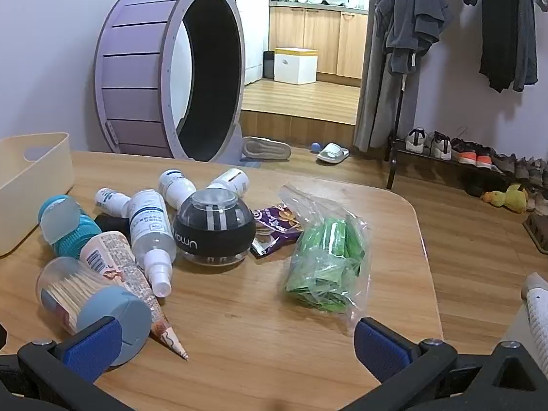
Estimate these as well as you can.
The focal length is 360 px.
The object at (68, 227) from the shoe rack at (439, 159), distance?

approx. 177.6 centimetres

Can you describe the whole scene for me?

A wooden table holds a cluster of small household items, including white bottles, a container of thin wooden sticks, a round black and clear object, and a clear plastic bag with something green in it. Behind it is a room with a wooden floor, a large round wheel-like structure, hanging clothes and a row of shoes. Two dark gripper fingers with blue pads reach in from the bottom corners.

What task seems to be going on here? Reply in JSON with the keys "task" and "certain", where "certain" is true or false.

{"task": "picking up or sorting small items on a wooden table with a gripper", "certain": false}

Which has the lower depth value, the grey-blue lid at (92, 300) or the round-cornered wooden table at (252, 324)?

the grey-blue lid

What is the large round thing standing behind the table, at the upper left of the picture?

It is a big hollow wheel with a slatted outer rim, which looks like a cat exercise wheel.

